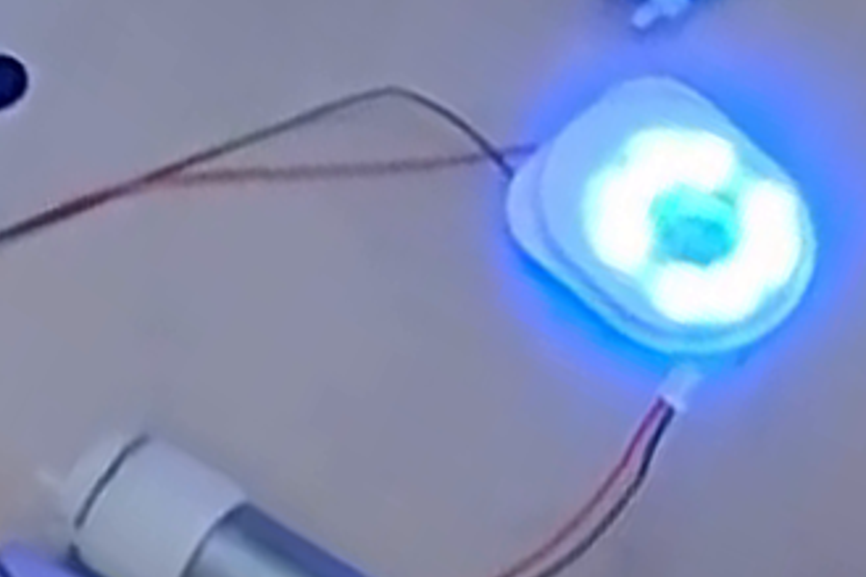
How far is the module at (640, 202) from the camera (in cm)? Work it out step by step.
Edges: (561, 126), (777, 328)
Physical size ≈ 5.8 cm
Size in pixels = sqrt((777 - 561)^2 + (328 - 126)^2) = 296 px
Focal length ≈ 2100 px
Depth = focal length * physical size / size in pixels = 2100 * 5.8 / 296 = 41.1 cm
